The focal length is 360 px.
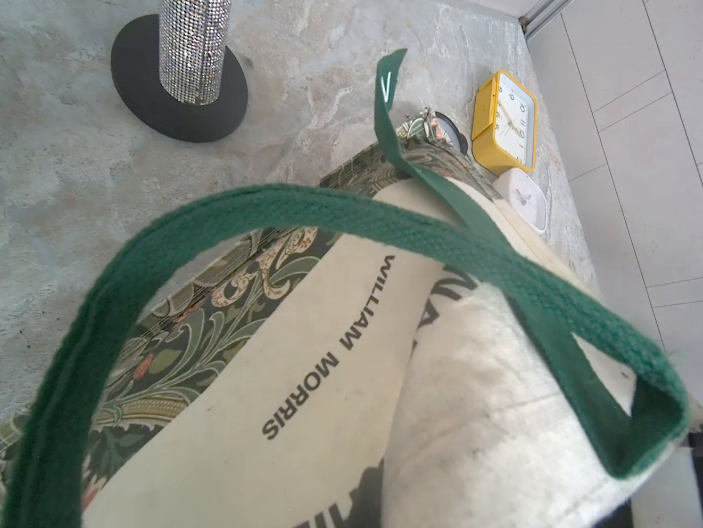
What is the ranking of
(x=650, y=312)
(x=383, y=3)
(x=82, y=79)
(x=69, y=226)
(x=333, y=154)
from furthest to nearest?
1. (x=650, y=312)
2. (x=383, y=3)
3. (x=333, y=154)
4. (x=82, y=79)
5. (x=69, y=226)

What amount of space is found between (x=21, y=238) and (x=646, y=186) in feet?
2.71

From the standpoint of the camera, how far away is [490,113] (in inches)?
20.66

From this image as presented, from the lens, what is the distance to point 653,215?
1.904 ft

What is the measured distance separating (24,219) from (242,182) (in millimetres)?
160

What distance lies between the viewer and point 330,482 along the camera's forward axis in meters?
0.08

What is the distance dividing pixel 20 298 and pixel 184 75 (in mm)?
187

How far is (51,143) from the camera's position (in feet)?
1.00

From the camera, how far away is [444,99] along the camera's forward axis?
0.53 m

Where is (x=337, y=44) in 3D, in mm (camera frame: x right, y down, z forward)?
(-15, -256, 456)

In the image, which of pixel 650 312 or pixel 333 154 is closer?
pixel 333 154

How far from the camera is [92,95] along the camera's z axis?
12.75 inches

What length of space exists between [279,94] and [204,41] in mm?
175

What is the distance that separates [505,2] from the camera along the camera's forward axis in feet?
2.11

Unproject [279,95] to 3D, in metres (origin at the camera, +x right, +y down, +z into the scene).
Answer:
(-0.076, -0.171, 0.402)

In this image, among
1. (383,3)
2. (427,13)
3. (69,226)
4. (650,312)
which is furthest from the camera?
(650,312)

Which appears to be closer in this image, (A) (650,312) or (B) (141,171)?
(B) (141,171)

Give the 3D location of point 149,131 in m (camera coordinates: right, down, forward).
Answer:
(-0.176, -0.109, 0.337)

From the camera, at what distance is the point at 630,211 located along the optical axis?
24.06 inches

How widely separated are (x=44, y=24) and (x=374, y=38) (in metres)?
0.34

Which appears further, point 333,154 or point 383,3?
point 383,3

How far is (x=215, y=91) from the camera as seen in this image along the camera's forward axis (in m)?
0.27

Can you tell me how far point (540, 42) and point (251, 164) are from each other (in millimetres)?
685
